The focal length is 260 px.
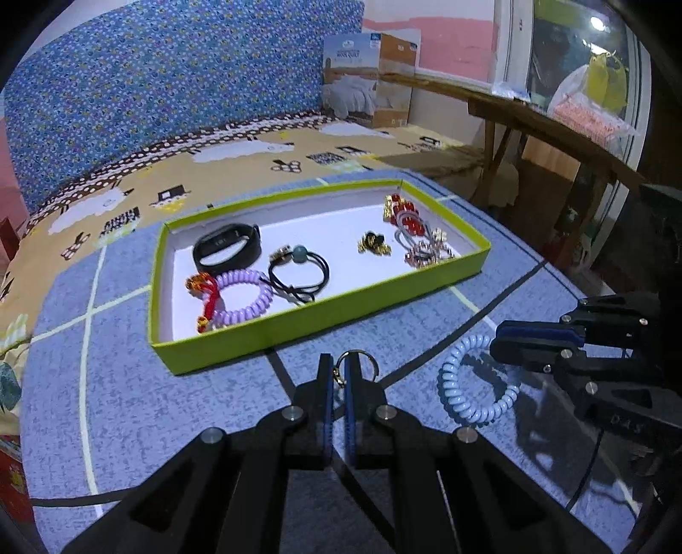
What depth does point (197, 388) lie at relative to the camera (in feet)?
0.447

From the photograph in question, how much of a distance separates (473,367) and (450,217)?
161 mm

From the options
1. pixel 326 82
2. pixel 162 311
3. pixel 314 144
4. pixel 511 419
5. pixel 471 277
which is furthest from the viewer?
pixel 326 82

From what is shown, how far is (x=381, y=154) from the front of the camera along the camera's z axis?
714 mm

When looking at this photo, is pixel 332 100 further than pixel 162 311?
Yes

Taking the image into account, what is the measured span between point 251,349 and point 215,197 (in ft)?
1.418

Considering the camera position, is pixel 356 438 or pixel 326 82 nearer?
pixel 356 438

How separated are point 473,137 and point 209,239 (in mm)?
1283

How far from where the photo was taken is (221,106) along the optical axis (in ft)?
3.004

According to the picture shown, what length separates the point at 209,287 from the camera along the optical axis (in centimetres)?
17.3

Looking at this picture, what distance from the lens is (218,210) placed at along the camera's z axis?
0.749 feet

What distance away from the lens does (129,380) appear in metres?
0.130

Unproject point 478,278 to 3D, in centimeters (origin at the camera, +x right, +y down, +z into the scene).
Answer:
(13.3, -1.4, 22.3)

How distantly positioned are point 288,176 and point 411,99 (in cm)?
108.5

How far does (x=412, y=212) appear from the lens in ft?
0.839

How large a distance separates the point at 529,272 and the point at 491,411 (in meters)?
0.197

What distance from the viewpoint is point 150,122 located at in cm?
74.3

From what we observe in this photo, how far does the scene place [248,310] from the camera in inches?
6.73

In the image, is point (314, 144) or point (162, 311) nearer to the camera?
point (162, 311)

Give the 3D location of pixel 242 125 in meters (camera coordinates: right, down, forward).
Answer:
(-0.450, -0.791, 0.998)

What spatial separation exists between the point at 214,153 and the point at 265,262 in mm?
754

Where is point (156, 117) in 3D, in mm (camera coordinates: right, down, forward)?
(-796, -770, 746)

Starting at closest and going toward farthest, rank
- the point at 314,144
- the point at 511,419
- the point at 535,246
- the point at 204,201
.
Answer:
the point at 511,419
the point at 204,201
the point at 314,144
the point at 535,246
